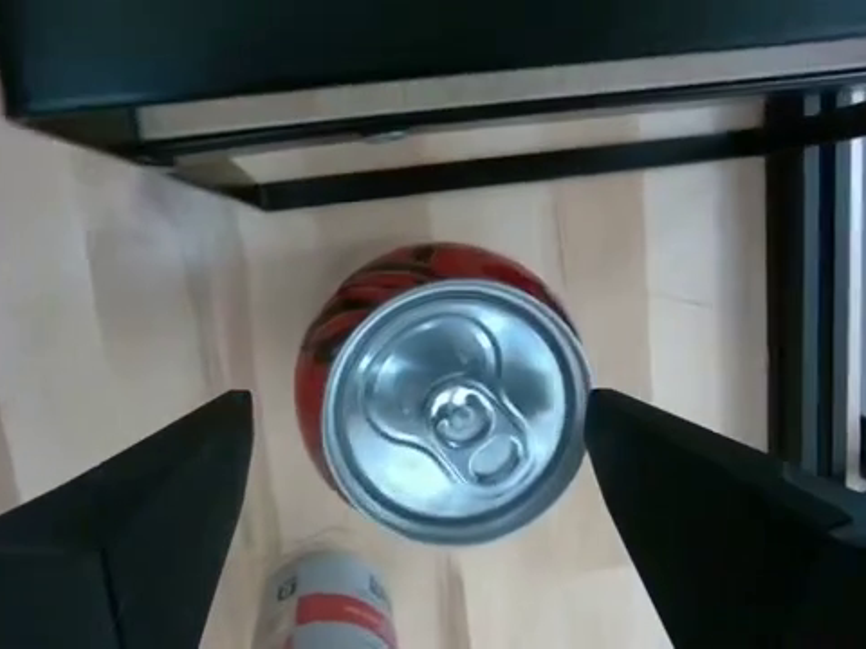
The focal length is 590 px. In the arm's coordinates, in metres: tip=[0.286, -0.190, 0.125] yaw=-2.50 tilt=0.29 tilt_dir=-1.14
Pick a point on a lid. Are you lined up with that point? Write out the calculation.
Lid: at (459, 379)
Where the gripper would land: (428, 412)
Offset right in the picture ≈ 0.005 m
Offset up in the picture ≈ 0.007 m
Picture right, in the arm's axes = (cos(yaw), sin(yaw)) = (cos(-2.50), sin(-2.50)) = (-0.801, -0.598)
Picture up, in the arm's axes = (-sin(yaw), cos(yaw)) = (0.598, -0.801)
Move = offset right * picture right + offset up * picture up = 0.005 * (-0.801, -0.598) + 0.007 * (0.598, -0.801) = (0.000, -0.009) m
Goal = tip + move = (0.286, -0.190) + (0.000, -0.009) = (0.286, -0.199) m
Length of the move = sqrt(0.000^2 + (-0.009)^2) = 0.009 m
Lined up (within 0.02 m)? 0.009 < 0.02, so yes
